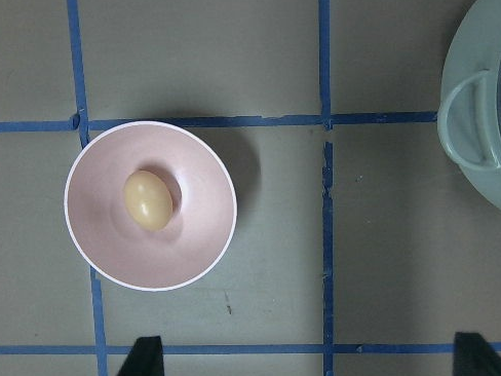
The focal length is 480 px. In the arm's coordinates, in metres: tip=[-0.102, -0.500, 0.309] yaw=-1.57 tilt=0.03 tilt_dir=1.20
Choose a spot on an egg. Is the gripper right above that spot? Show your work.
Egg: at (147, 197)
Where the gripper would land: (291, 201)
Gap right in the picture ≈ -0.135 m
Gap up in the picture ≈ 0.011 m
Picture right, in the arm's axes = (cos(yaw), sin(yaw)) = (cos(-1.57), sin(-1.57)) = (0.001, -1.000)
Picture up, in the arm's axes = (-sin(yaw), cos(yaw)) = (1.000, 0.001)
Move = gap right · picture right + gap up · picture up = -0.135 · (0.001, -1.000) + 0.011 · (1.000, 0.001) = (0.011, 0.135) m
New position = tip + move = (-0.102, -0.500) + (0.011, 0.135) = (-0.091, -0.365) m
Distance to move = √(0.011² + 0.135²) = 0.135 m
Lined up (within 0.02 m)? 0.135 ≥ 0.02, so no
